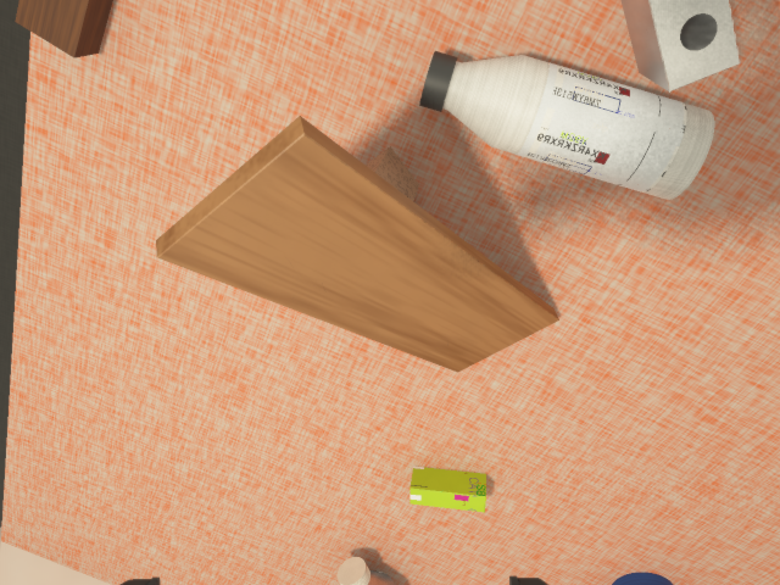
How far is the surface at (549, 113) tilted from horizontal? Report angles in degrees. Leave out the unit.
11
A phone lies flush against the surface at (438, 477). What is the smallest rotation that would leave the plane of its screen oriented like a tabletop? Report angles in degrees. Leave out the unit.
90
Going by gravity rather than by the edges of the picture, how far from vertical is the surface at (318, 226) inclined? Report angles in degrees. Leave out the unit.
54
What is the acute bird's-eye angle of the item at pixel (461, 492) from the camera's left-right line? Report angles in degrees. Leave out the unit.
1
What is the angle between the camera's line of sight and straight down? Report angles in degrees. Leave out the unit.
31
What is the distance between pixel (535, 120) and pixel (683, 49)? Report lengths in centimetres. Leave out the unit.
7
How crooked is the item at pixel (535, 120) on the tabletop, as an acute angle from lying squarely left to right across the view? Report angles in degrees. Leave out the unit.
14
